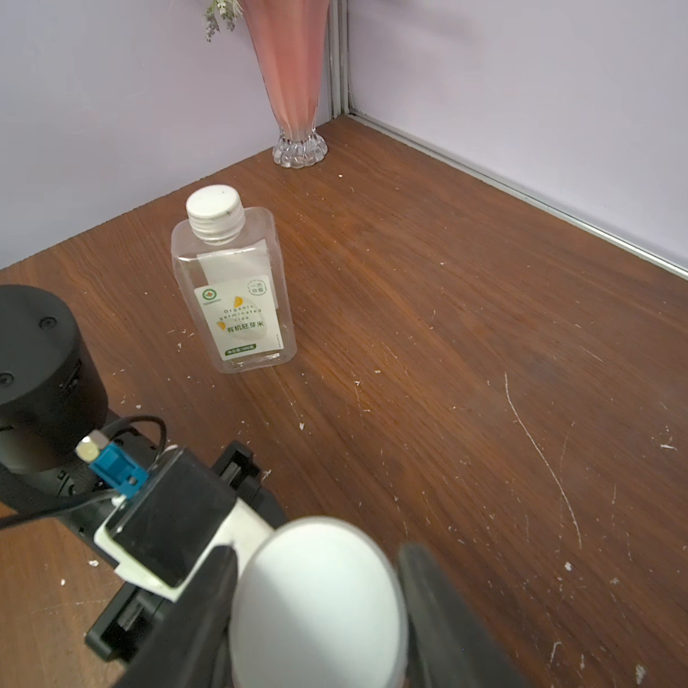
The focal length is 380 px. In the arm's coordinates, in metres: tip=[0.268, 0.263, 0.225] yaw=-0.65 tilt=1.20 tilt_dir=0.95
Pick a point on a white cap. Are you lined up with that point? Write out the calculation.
White cap: pixel (215, 211)
Going straight down, the gripper lands at: (304, 566)
Gap right in the picture ≈ -0.067 m
Gap up in the picture ≈ 0.224 m
Picture right, in the arm's axes = (cos(yaw), sin(yaw)) = (cos(-0.65), sin(-0.65)) = (0.796, -0.605)
Picture up, in the arm's axes = (-sin(yaw), cos(yaw)) = (0.605, 0.796)
Move = gap right × picture right + gap up × picture up = -0.067 × (0.796, -0.605) + 0.224 × (0.605, 0.796) = (0.082, 0.219) m
Target = tip + move = (0.268, 0.263) + (0.082, 0.219) = (0.350, 0.482) m
Distance to move = √(0.082² + 0.219²) = 0.234 m
Lined up (within 0.02 m)? 0.234 ≥ 0.02, so no
